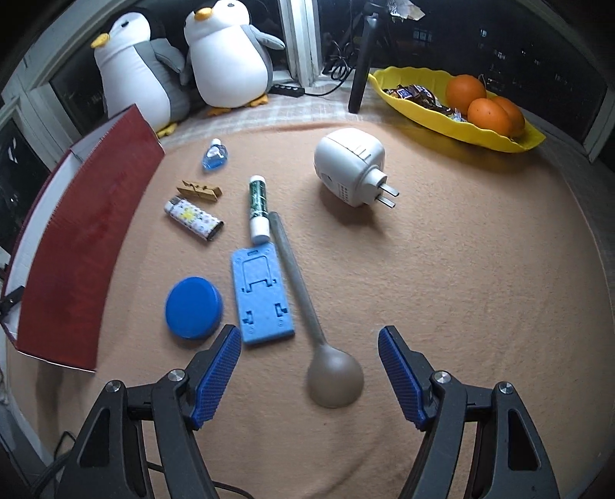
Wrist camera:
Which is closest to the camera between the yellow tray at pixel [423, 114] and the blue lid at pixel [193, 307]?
The blue lid
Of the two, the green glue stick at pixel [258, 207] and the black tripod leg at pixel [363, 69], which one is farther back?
The black tripod leg
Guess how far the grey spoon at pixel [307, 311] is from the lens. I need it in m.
0.166 m
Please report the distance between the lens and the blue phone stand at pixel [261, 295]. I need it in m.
0.169 m
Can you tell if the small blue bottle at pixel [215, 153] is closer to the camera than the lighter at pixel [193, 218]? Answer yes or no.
No
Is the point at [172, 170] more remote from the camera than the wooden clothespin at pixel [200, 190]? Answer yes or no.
Yes
